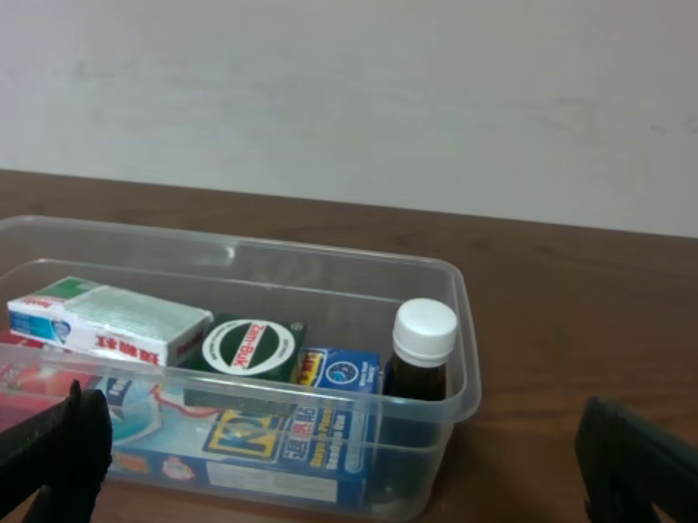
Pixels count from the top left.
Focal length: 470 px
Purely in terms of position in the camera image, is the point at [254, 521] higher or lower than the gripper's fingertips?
The point at [254, 521] is lower in the camera image.
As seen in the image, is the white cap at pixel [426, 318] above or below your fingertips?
The white cap at pixel [426, 318] appears above the fingertips in the image.
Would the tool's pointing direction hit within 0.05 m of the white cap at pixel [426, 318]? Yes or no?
no
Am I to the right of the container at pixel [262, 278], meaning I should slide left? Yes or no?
yes
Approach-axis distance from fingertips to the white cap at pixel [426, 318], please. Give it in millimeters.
About 124 mm, forward only.
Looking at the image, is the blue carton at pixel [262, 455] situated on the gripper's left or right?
Easy: left.
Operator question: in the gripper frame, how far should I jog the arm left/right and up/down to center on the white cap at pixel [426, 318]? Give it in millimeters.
It's 39 mm right and 50 mm down.
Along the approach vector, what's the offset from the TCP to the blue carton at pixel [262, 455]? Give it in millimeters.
Around 107 mm to go.
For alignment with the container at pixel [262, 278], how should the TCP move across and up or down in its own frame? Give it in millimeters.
You'd move 58 mm left and 79 mm down.
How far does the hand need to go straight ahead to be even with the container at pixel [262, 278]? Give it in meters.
Still 0.225 m.
